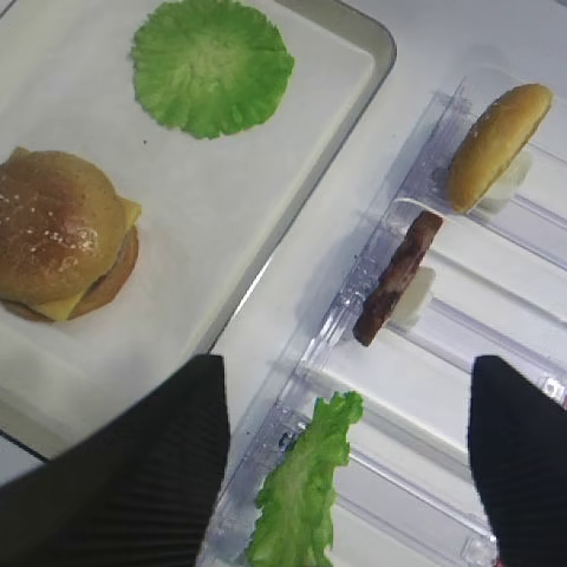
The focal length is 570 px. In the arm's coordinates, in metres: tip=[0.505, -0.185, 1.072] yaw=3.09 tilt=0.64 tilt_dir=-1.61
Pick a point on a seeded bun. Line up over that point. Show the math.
Seeded bun: pixel (500, 132)
Where the gripper would land: (350, 403)
Gap right in the image ≈ 0.084 m
Gap up in the image ≈ 0.151 m
Image right, in the arm's axes = (cos(yaw), sin(yaw)) = (cos(3.09), sin(3.09)) = (-0.999, 0.052)
Image up, in the arm's axes = (-sin(yaw), cos(yaw)) = (-0.052, -0.999)
Move = gap right × image right + gap up × image up = 0.084 × (-0.999, 0.052) + 0.151 × (-0.052, -0.999) = (-0.092, -0.146) m
New position = tip + move = (0.505, -0.185) + (-0.092, -0.146) = (0.413, -0.331) m
Length of the move = √((-0.092)² + (-0.146)²) = 0.173 m
Already lined up (within 0.02 m)? 0.173 ≥ 0.02, so no
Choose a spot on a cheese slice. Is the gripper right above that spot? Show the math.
Cheese slice: pixel (57, 310)
Where the gripper would land: (350, 403)
Gap right in the image ≈ -0.171 m
Gap up in the image ≈ 0.053 m
Image right, in the arm's axes = (cos(yaw), sin(yaw)) = (cos(3.09), sin(3.09)) = (-0.999, 0.052)
Image up, in the arm's axes = (-sin(yaw), cos(yaw)) = (-0.052, -0.999)
Move = gap right × image right + gap up × image up = -0.171 × (-0.999, 0.052) + 0.053 × (-0.052, -0.999) = (0.168, -0.062) m
New position = tip + move = (0.505, -0.185) + (0.168, -0.062) = (0.673, -0.247) m
Length of the move = √(0.168² + (-0.062)²) = 0.179 m
Lined up (within 0.02 m)? 0.179 ≥ 0.02, so no
